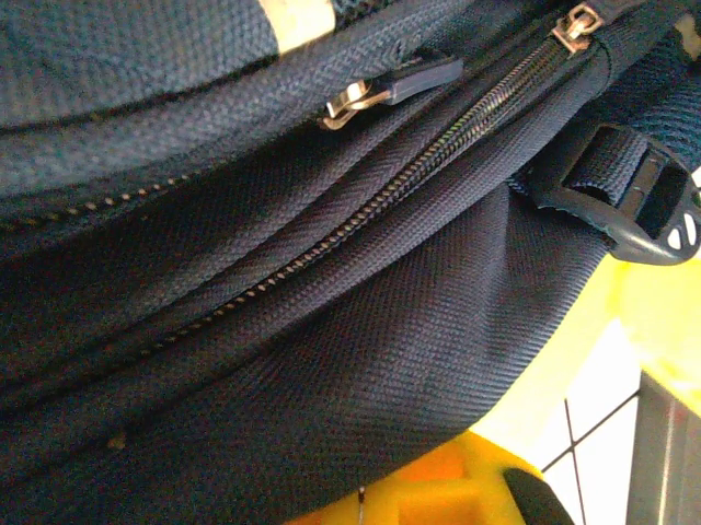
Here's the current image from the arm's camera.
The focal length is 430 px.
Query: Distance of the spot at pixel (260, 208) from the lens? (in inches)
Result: The depth is 2.5 in.
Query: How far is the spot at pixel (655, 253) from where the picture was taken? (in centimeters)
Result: The spot at pixel (655, 253) sits about 9.8 cm away.
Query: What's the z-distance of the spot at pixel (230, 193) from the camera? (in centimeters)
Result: 6.4 cm or so.
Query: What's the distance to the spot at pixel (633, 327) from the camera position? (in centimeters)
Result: Around 11.5 cm.
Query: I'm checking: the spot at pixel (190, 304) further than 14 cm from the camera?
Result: no
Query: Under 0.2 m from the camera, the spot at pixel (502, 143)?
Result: yes
